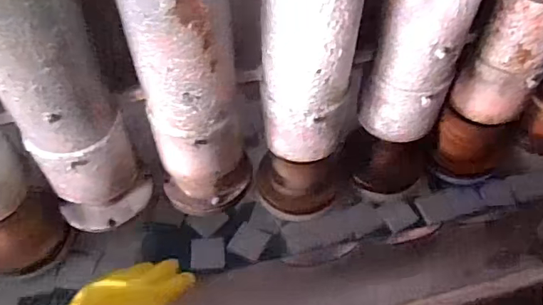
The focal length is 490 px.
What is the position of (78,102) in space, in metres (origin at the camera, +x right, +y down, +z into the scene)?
(-0.180, -0.047, 0.451)

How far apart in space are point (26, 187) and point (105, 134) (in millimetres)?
151

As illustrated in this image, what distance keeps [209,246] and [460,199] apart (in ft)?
1.244

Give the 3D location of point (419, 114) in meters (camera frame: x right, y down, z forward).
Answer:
(0.174, -0.045, 0.573)

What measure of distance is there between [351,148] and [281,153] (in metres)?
0.156

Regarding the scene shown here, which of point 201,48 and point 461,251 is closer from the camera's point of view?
point 201,48

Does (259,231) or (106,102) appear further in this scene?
(259,231)

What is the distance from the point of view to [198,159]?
55.3cm

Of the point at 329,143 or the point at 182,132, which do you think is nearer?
the point at 182,132

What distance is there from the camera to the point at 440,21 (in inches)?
18.69

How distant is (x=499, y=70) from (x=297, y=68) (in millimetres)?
255

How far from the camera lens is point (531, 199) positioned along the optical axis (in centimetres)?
72.0

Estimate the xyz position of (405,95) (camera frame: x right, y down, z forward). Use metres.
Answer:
(0.154, -0.065, 0.558)

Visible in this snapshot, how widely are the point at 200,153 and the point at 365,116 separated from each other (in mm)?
215

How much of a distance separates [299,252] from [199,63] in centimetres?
35.9

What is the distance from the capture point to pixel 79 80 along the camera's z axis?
1.455 feet

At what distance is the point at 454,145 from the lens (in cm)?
73.0

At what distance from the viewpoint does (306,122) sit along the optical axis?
538mm

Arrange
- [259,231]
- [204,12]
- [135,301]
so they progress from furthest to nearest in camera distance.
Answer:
[259,231], [135,301], [204,12]

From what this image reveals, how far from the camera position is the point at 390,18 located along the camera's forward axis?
50.2 centimetres

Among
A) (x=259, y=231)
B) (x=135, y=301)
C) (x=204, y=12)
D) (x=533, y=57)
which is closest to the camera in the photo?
(x=204, y=12)

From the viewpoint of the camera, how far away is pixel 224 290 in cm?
67.7

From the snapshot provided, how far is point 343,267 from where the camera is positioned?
0.697 meters
